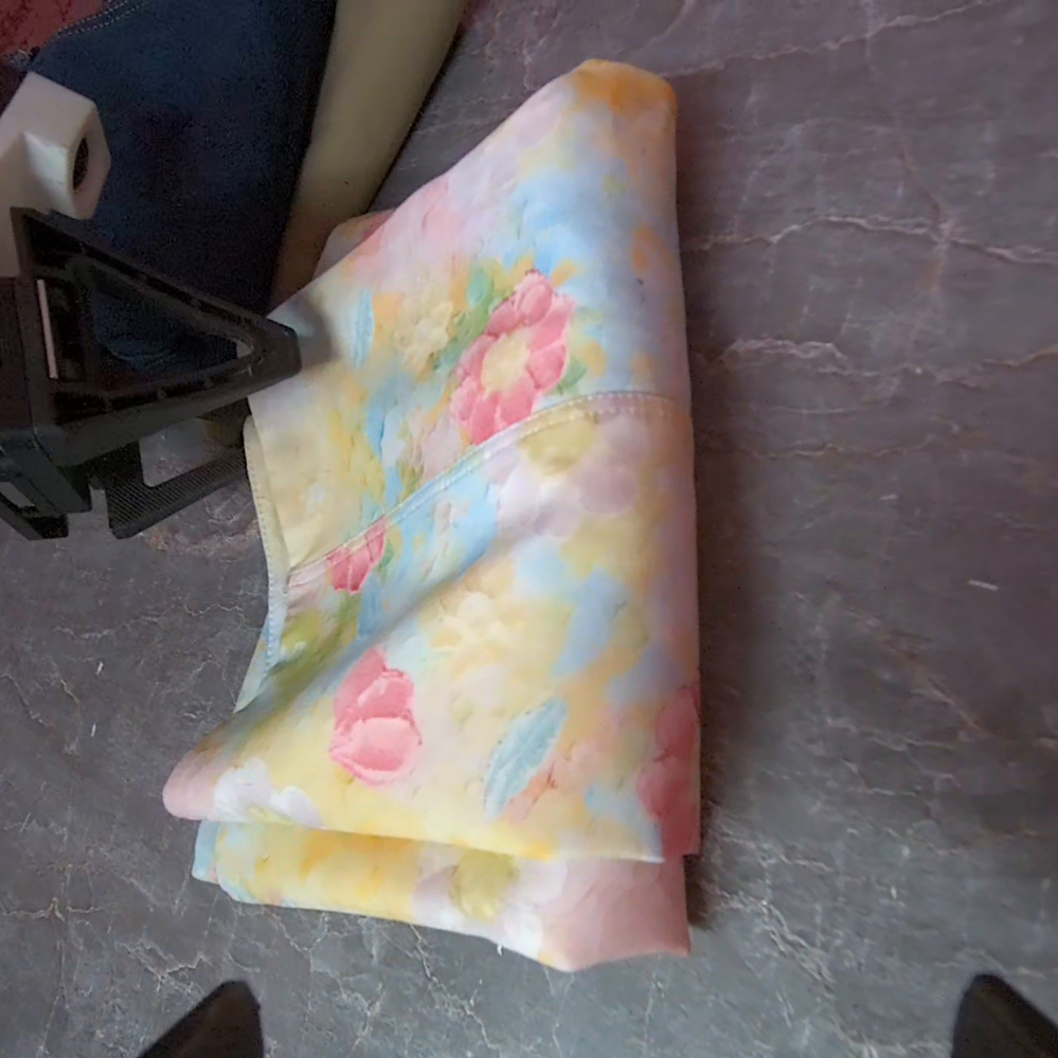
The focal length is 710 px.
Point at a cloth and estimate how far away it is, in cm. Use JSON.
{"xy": [450, 770], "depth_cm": 18.2}
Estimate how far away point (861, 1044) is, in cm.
16.1
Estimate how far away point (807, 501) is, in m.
0.200
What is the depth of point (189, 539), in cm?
34.1
